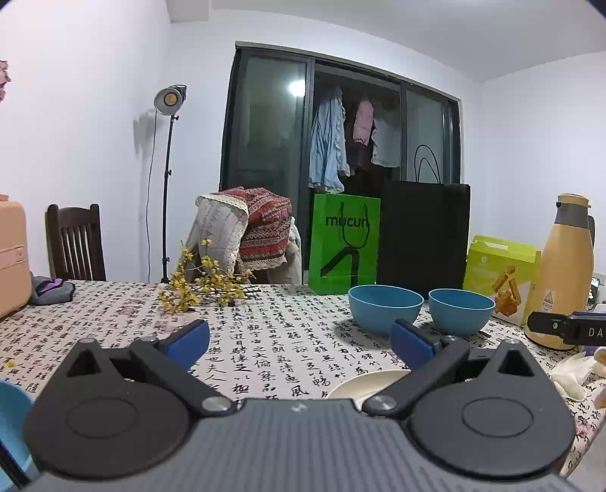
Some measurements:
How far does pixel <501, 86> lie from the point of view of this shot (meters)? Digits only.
2.205
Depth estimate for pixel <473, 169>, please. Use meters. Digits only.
2.628
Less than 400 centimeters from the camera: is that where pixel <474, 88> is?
Yes.
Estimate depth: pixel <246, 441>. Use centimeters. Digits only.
4.7
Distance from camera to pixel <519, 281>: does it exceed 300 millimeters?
Yes.
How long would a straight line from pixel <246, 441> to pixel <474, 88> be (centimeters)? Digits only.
379.5
